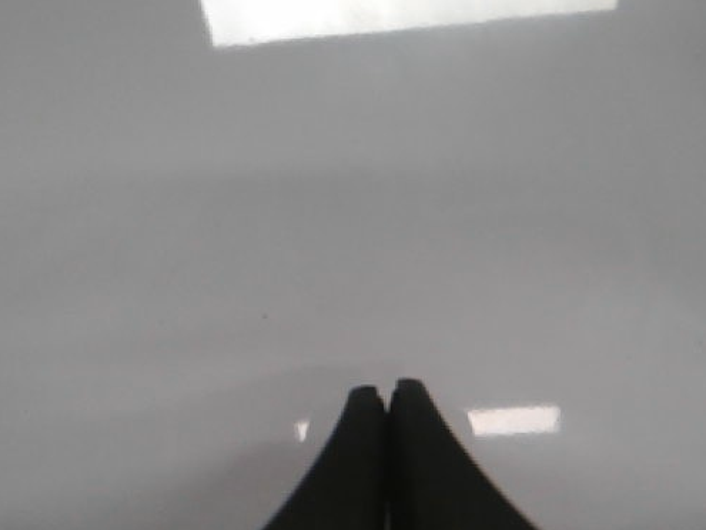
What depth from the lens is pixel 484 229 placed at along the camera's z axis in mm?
171

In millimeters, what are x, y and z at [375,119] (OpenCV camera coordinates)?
(6, -37, 178)

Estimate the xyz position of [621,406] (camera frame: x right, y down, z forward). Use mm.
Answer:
(62, 32, 159)

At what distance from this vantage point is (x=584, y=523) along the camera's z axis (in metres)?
0.16

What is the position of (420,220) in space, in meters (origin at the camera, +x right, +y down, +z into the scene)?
(0.017, -0.011, 0.173)

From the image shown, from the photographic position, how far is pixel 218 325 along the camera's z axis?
17.1 centimetres

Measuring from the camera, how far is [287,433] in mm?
162

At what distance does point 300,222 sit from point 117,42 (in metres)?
0.07

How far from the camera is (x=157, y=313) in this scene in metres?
0.17

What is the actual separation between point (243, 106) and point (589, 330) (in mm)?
102

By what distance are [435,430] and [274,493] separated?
0.08 meters

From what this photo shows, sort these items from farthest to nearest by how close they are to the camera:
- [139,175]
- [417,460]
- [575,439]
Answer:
1. [139,175]
2. [575,439]
3. [417,460]

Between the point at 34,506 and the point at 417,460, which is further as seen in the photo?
the point at 34,506

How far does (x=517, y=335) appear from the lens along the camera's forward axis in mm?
164

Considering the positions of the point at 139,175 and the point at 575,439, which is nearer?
the point at 575,439

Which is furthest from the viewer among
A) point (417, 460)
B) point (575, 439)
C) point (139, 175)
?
point (139, 175)

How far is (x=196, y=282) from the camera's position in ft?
0.57

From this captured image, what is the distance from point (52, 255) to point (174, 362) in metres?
0.04

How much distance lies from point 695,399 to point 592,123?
0.230 feet

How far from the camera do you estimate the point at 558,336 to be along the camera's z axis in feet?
0.54

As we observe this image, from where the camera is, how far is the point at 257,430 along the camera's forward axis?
16.2 centimetres

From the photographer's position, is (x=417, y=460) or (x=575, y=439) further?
(x=575, y=439)

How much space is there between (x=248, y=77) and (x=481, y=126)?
0.06 meters
